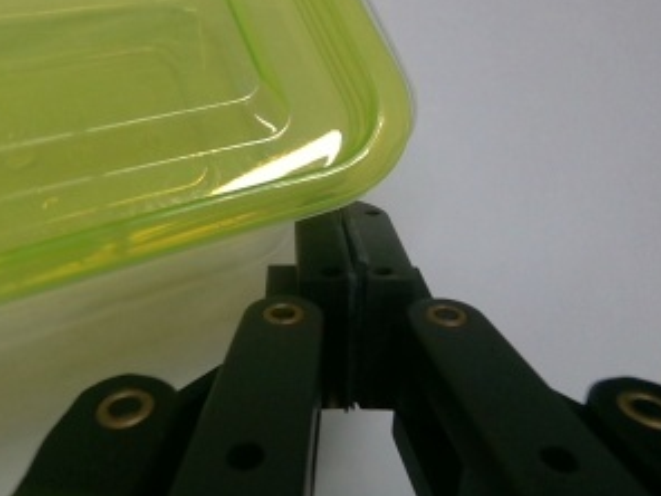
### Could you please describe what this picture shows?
The picture shows a black gripper with brass-coloured rings at its joints, its tip beside the corner of a container with a translucent green lid, on a plain pale surface.

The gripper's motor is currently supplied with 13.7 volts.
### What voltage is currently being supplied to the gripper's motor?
The gripper's motor is currently supplied with 13.7 volts.

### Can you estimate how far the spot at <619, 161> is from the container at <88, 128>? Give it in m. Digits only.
0.176

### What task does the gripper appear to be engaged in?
Possibly manipulating a lidded container

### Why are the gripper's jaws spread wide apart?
The gripper's jaws are not spread apart; they are closed together.

